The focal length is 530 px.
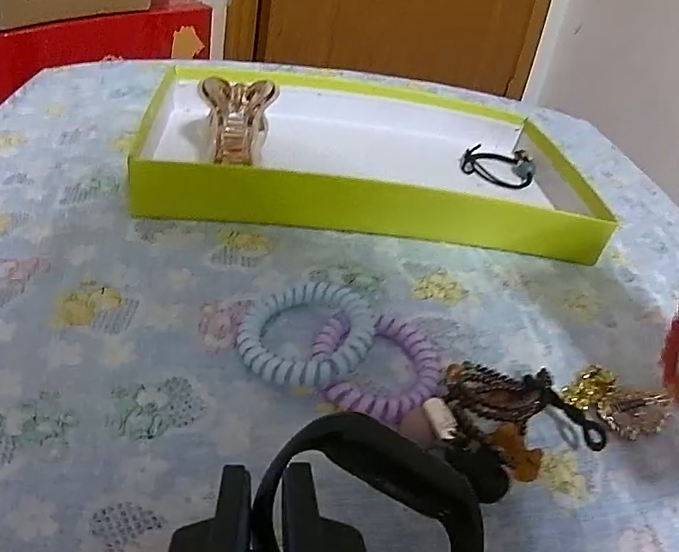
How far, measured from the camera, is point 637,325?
0.271 metres

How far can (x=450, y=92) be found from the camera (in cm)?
50.8

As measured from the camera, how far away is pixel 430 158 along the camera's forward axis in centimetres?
36.7

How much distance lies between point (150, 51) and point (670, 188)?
1256 millimetres

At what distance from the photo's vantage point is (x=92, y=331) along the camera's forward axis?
0.190 meters

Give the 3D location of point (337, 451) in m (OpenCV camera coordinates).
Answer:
(0.000, 0.046, 0.133)

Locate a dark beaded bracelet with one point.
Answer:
(495,392)

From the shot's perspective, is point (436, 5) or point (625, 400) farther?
point (436, 5)

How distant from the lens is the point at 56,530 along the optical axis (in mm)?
127

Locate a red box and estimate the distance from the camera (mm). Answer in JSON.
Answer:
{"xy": [90, 43], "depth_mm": 694}

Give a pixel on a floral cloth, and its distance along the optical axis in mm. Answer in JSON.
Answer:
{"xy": [13, 405], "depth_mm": 156}

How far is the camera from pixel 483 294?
0.258m

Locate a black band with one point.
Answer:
[400,465]

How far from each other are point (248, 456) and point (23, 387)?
86 millimetres

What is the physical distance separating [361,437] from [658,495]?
0.495 feet

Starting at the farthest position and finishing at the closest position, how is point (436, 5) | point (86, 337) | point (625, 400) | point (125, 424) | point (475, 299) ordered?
point (436, 5) → point (475, 299) → point (625, 400) → point (86, 337) → point (125, 424)

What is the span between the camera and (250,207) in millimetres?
259

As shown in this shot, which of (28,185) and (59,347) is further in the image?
(28,185)

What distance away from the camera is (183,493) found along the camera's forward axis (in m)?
0.148

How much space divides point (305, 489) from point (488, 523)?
9.3 cm

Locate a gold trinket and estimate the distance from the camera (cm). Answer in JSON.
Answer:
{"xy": [607, 405], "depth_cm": 21.3}

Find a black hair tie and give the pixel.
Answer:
[499, 164]

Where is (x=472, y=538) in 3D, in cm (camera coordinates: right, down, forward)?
(3.6, 6.5, 12.1)
